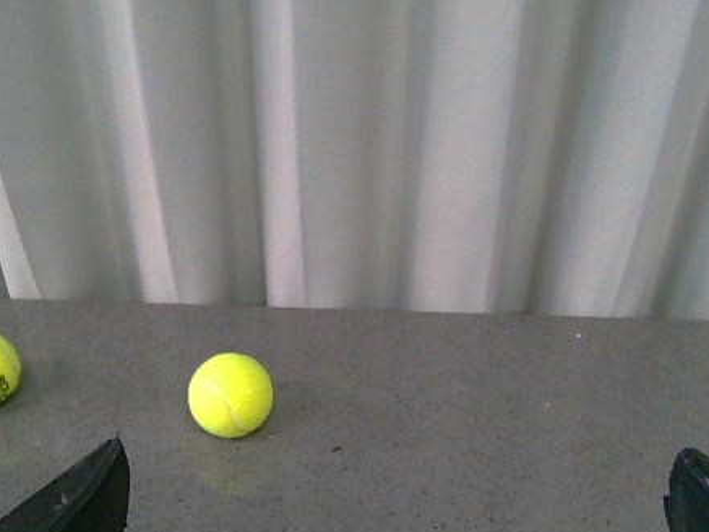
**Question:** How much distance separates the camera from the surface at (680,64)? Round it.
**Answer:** 61 cm

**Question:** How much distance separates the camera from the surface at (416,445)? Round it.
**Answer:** 52 cm

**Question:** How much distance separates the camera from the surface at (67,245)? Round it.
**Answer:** 72 cm

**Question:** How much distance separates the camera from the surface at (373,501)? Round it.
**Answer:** 47 cm

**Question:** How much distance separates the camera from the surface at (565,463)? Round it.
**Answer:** 51 cm

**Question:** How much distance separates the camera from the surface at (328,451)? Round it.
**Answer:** 51 cm

